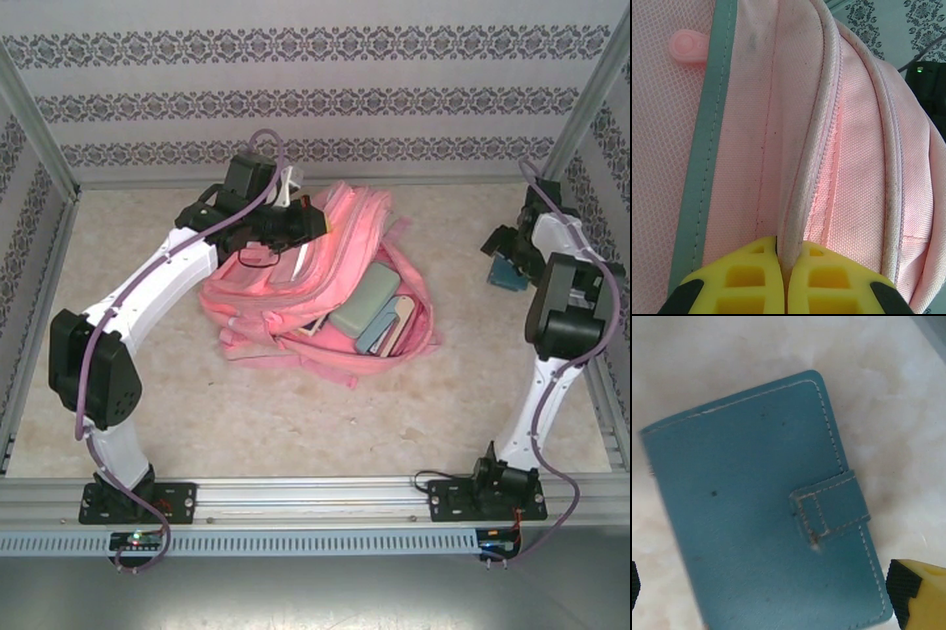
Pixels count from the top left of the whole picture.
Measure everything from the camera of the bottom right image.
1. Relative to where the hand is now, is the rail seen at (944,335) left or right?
right
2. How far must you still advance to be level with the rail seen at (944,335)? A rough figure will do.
around 5 centimeters
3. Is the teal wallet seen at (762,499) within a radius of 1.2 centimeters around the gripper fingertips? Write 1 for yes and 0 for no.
0
